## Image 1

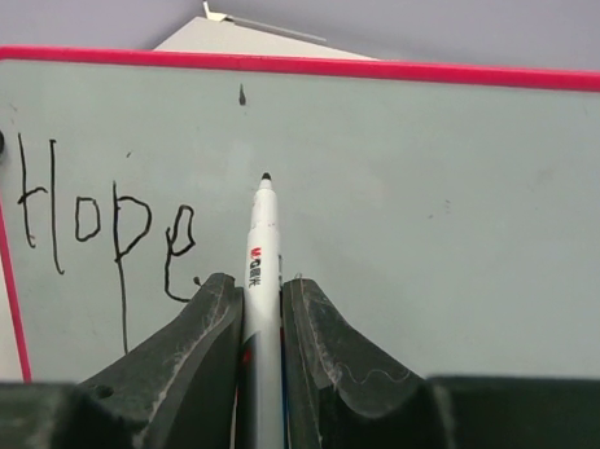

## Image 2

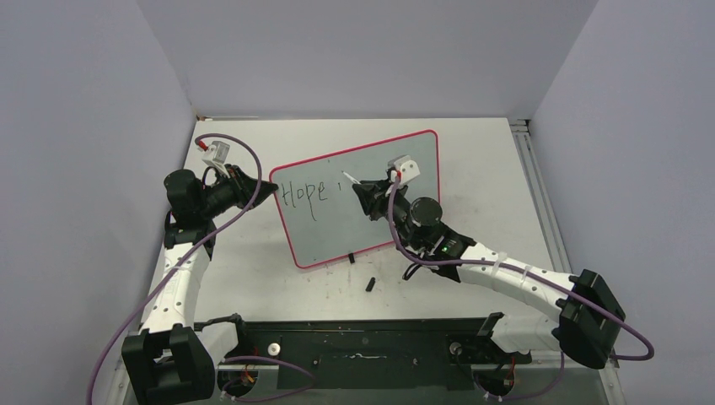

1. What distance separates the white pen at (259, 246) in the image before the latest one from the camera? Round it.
16 cm.
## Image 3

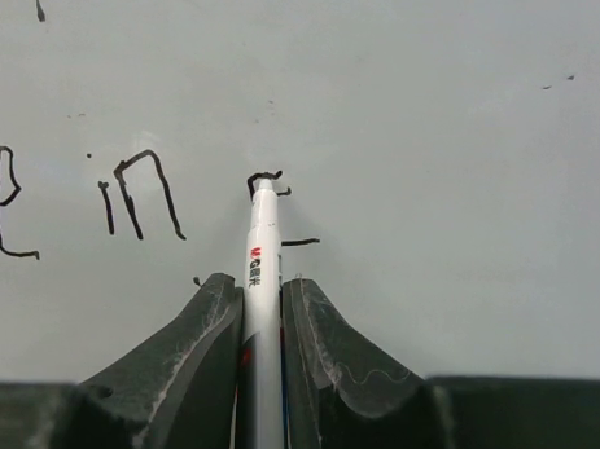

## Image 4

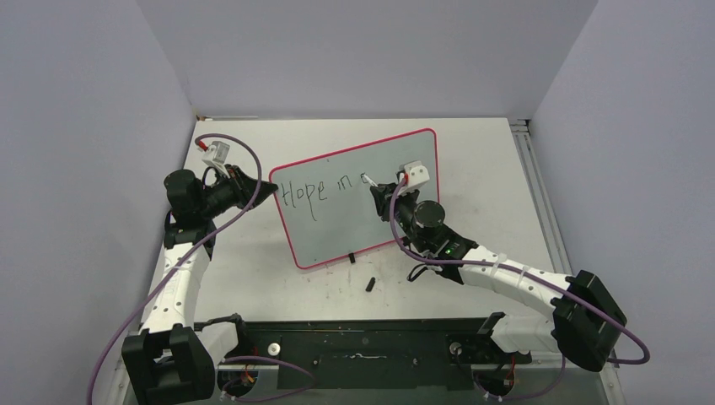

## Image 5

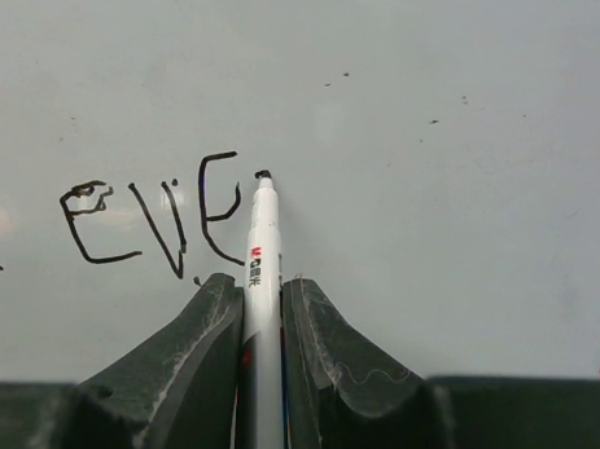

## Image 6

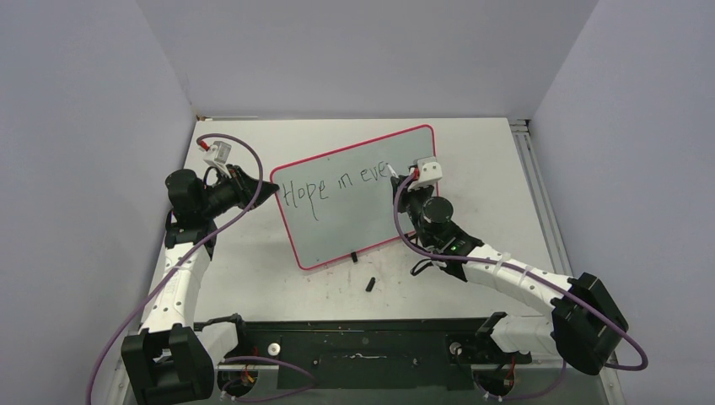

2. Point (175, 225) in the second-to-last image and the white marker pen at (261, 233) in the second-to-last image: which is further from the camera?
Point (175, 225) in the second-to-last image.
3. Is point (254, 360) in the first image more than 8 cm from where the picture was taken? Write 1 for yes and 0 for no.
1
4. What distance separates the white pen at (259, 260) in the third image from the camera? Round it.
15 cm.
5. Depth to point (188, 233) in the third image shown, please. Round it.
22 cm.
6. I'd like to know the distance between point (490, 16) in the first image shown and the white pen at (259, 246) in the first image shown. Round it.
53 cm.
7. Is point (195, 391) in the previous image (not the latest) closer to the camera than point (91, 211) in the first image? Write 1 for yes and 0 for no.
1
